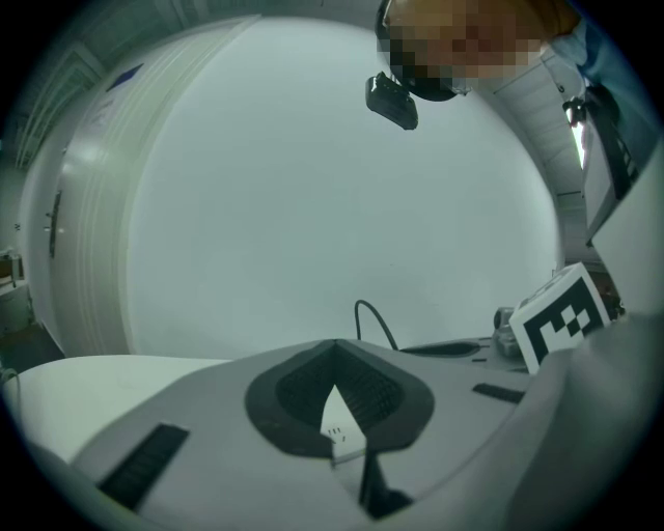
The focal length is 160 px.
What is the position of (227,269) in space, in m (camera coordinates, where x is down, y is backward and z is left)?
(0.008, -0.278, 0.209)

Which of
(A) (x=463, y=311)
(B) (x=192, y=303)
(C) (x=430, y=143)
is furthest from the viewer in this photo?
(A) (x=463, y=311)

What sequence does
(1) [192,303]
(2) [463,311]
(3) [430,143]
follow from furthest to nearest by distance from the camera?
(2) [463,311] > (3) [430,143] > (1) [192,303]

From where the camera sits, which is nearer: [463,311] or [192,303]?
[192,303]

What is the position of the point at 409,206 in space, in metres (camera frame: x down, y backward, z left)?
(-0.131, -0.319, -0.172)

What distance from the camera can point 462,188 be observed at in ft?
1.107

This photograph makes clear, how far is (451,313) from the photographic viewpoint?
1.246 feet

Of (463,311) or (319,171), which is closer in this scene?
(319,171)

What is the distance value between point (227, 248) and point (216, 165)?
0.178 m

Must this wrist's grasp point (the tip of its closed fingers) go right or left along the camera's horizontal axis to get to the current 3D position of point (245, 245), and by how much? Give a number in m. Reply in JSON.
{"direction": "left", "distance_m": 0.177}

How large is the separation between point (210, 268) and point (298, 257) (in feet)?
0.611

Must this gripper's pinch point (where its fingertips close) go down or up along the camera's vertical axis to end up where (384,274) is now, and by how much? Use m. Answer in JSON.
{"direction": "up", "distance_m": 0.033}

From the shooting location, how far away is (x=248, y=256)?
0.926 ft

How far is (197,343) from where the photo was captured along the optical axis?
28.4 centimetres

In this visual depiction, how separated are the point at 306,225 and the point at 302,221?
1.1cm

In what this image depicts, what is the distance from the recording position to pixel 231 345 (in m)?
0.298

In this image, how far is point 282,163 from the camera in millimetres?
268

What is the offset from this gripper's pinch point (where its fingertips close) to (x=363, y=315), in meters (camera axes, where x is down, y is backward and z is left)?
(0.060, -0.225, -0.061)

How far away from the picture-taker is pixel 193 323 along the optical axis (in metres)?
0.277

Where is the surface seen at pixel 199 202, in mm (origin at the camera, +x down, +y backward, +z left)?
(-128, -251, 272)

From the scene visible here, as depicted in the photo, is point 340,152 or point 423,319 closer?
point 340,152

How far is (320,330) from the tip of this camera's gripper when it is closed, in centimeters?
23.5

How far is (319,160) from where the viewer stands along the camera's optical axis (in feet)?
0.912

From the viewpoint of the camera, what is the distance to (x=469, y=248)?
1.194 feet

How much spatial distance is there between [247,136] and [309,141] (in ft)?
0.437

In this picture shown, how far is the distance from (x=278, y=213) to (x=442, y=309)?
47.0 centimetres

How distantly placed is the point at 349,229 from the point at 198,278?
1.086ft
